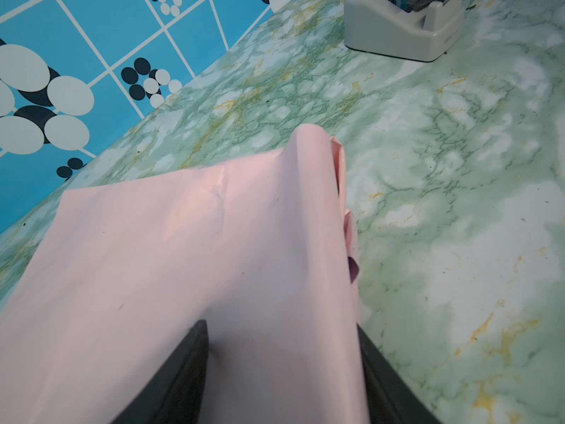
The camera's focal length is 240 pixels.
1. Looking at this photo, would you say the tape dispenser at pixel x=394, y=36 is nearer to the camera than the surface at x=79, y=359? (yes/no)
no
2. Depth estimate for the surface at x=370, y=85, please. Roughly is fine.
roughly 245 mm
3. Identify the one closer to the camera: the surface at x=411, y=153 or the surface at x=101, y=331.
the surface at x=101, y=331
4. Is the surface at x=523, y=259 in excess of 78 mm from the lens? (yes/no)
yes
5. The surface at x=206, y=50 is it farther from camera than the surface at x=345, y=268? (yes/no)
yes
